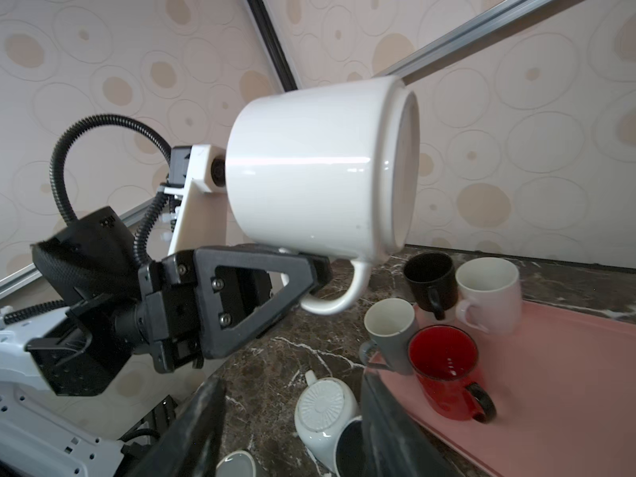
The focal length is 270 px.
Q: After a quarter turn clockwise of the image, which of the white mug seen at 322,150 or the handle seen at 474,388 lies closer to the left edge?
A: the handle
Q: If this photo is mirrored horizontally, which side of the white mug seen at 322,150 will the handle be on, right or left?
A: left
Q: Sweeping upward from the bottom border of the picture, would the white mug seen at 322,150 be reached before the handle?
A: no
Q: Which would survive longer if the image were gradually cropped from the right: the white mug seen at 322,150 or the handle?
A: the white mug
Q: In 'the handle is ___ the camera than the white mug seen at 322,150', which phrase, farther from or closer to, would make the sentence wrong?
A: closer to
